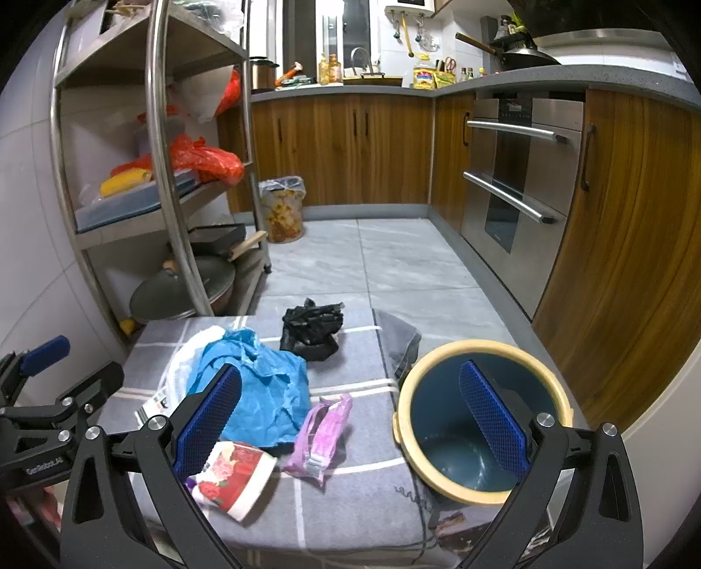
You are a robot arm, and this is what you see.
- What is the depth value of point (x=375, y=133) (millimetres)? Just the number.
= 1286
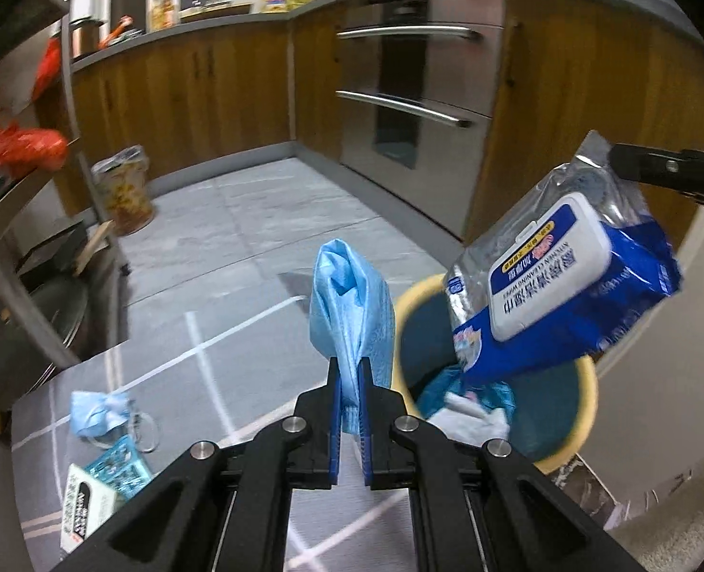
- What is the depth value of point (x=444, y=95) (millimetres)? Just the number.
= 549
